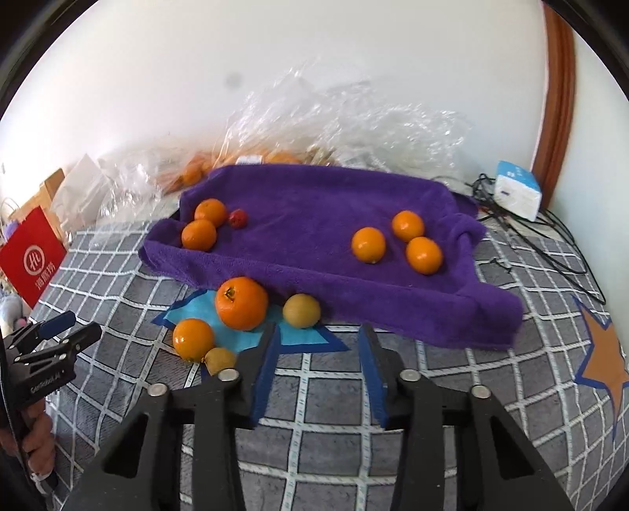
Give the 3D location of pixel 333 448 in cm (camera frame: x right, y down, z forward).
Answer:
(0.9, 10.9, 11.6)

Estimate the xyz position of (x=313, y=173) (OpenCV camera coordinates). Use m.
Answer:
(-0.007, -0.131, 0.320)

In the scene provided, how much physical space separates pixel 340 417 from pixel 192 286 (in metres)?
0.18

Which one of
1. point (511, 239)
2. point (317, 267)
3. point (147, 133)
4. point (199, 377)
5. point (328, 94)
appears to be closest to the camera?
point (199, 377)

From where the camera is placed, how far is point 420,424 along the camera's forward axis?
5.4cm

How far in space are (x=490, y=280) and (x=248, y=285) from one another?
0.742 ft

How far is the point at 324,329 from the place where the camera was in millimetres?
182

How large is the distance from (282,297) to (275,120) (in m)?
0.34

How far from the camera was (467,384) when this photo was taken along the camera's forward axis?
0.448 ft

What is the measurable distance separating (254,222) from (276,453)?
0.24 metres

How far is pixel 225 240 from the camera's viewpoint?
0.25 metres

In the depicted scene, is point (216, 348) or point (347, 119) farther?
point (347, 119)

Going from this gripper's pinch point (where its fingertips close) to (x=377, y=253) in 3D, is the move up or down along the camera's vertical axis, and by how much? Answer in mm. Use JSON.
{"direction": "up", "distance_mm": 49}

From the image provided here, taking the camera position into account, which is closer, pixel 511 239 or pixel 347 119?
pixel 511 239

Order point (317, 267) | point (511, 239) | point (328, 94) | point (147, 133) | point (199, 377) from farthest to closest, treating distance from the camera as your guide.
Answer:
point (147, 133), point (328, 94), point (511, 239), point (317, 267), point (199, 377)

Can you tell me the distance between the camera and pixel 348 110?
349 mm

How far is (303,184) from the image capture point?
0.33 meters

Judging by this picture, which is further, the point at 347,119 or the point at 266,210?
the point at 347,119

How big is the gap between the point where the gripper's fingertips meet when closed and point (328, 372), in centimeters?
4.5

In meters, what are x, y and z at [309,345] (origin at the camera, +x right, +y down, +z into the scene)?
(-0.007, 0.057, 0.173)

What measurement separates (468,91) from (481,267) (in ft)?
1.22

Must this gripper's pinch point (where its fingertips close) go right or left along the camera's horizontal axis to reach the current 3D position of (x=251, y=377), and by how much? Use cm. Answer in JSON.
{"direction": "left", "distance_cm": 2.4}

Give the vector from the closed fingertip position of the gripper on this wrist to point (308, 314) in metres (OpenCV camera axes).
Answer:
(-0.009, -0.003, 0.041)

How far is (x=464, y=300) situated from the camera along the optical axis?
14.8cm

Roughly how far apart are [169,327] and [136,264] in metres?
0.12

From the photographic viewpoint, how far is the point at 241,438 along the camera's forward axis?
0.390ft

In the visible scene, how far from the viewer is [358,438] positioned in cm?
12.0
